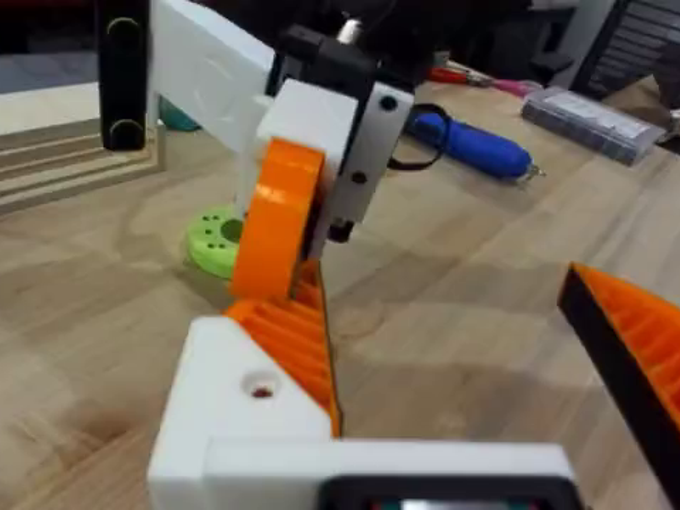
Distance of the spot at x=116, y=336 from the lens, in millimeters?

346mm

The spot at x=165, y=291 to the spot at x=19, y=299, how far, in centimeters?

9.7cm

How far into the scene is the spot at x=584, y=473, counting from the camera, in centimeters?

33.6cm

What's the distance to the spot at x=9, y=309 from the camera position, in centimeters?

34.5cm

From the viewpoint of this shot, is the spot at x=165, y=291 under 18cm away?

No

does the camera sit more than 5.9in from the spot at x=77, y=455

Yes

